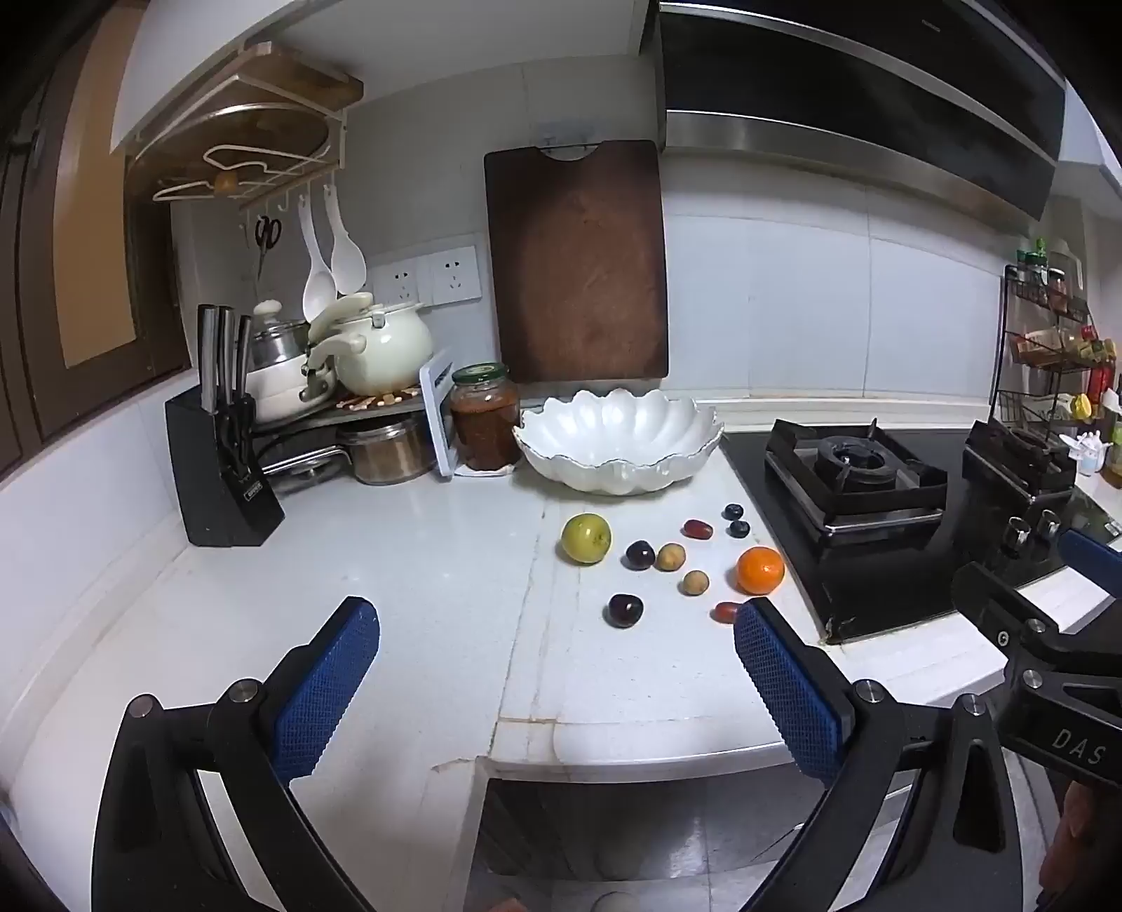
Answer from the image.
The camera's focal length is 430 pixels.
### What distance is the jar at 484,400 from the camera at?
The jar at 484,400 appears at a camera distance of 22.7 inches.

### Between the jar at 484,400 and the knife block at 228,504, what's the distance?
The knife block at 228,504 lies at a distance from the jar at 484,400 of about 15.4 inches.

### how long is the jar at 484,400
The length of the jar at 484,400 is about 6.0 inches.

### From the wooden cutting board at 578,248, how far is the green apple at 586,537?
The vector from the wooden cutting board at 578,248 to the green apple at 586,537 has a length of 17.2 inches.

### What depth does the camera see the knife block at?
Looking through the camera, the knife block is about 18.0 inches away.

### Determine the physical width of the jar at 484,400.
A gripper closing on the jar at 484,400 needs an opening of about 3.7 inches.

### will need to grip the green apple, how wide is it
Side to side, the width of the green apple is about 1.9 inches.

